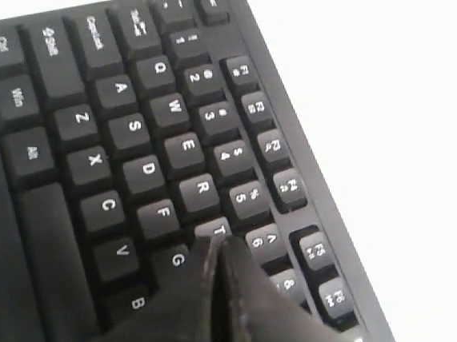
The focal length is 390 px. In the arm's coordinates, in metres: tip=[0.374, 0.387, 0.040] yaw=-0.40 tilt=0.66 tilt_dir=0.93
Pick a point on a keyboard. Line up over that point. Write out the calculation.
Keyboard: pixel (130, 129)
Where the gripper would land: (199, 286)
Gap right in the picture ≈ -0.031 m
Gap up in the picture ≈ 0.062 m
Picture right, in the arm's axes = (cos(yaw), sin(yaw)) = (cos(-0.40), sin(-0.40)) = (0.921, -0.389)
Picture up, in the arm's axes = (-sin(yaw), cos(yaw)) = (0.389, 0.921)
Move = gap right · picture right + gap up · picture up = -0.031 · (0.921, -0.389) + 0.062 · (0.389, 0.921) = (-0.004, 0.069) m
New position = tip + move = (0.374, 0.387) + (-0.004, 0.069) = (0.370, 0.456) m
Length of the move = √((-0.004)² + 0.069²) = 0.069 m
Lined up before the move (within 0.02 m)? 0.069 ≥ 0.02, so no
